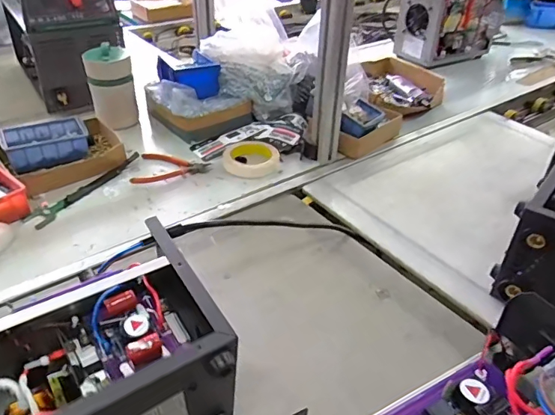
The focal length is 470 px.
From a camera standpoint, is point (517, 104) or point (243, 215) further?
point (517, 104)

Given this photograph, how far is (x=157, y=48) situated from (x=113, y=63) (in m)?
0.702

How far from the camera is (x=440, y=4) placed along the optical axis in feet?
4.269

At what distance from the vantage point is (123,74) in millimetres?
968

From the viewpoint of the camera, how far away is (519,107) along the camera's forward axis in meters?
1.246

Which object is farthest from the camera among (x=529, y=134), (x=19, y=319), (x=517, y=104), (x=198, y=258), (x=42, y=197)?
(x=517, y=104)

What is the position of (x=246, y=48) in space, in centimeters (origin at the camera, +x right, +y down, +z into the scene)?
(-6.7, -34.6, 100.9)

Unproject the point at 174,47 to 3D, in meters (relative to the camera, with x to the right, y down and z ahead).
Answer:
(-0.365, -0.570, 1.648)

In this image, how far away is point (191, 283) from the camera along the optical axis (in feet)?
1.425

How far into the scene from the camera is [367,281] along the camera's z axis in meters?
0.682

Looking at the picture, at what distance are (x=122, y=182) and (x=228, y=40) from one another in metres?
0.427

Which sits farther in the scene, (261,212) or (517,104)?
(517,104)

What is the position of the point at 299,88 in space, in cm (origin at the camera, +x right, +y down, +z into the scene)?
(4.9, -26.9, 105.3)

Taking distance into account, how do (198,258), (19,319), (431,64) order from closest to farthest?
(19,319)
(198,258)
(431,64)

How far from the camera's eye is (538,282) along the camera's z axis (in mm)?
612

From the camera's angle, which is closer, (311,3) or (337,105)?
(311,3)

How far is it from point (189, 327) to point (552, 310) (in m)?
0.308

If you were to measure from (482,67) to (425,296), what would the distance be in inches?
48.85

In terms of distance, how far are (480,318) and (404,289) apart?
0.335 ft

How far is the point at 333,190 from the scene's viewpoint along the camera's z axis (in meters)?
0.863

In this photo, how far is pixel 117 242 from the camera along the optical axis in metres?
0.713

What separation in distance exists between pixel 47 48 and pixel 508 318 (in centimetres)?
102.6

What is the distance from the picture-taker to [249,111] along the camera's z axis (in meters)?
1.029
